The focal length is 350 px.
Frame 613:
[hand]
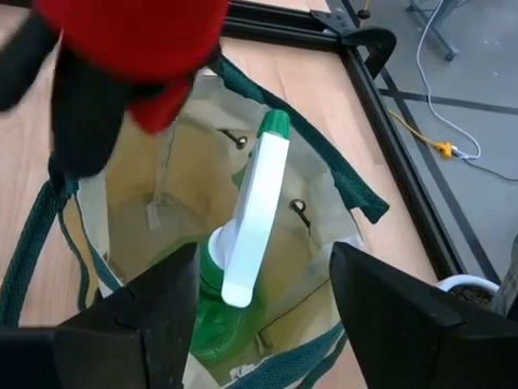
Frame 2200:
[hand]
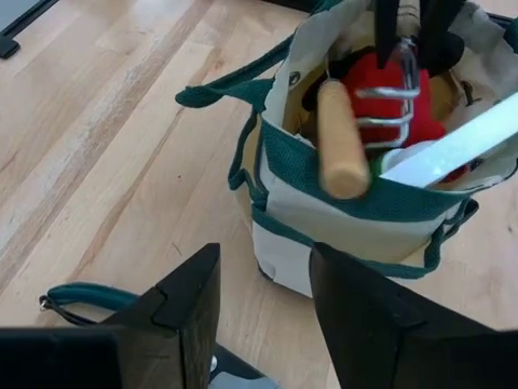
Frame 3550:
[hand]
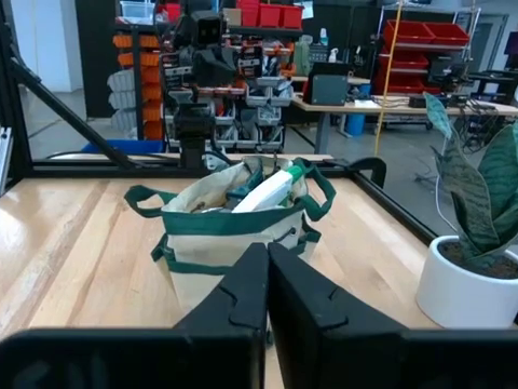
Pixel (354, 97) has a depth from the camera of 2475 millimeters.
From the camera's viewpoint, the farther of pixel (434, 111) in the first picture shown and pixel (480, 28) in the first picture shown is pixel (480, 28) in the first picture shown.
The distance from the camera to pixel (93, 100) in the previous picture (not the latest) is 345 millimeters.
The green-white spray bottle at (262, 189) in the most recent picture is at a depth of 307 millimeters.
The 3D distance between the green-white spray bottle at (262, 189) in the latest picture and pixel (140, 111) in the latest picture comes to 2612 millimeters.
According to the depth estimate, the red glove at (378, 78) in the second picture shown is 187 millimeters from the camera.
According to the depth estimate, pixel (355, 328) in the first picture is 91 millimeters from the camera.
